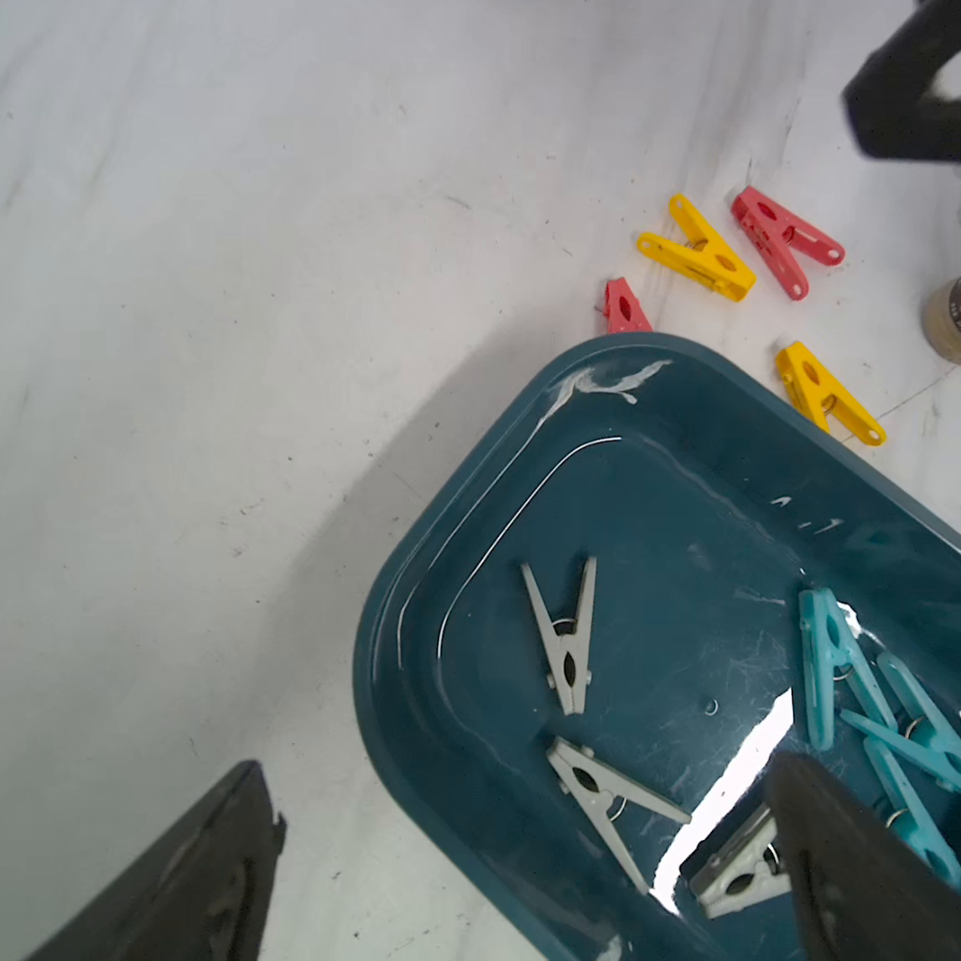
### Please estimate how far the grey clothespin at column 735, row 870 lies ahead of the gripper tips along its pointing axis. I need it in meters.
0.055

### Sideways move to line up with the grey clothespin at column 735, row 870, please. I need it in meters. Use signs: + is right.
0.083

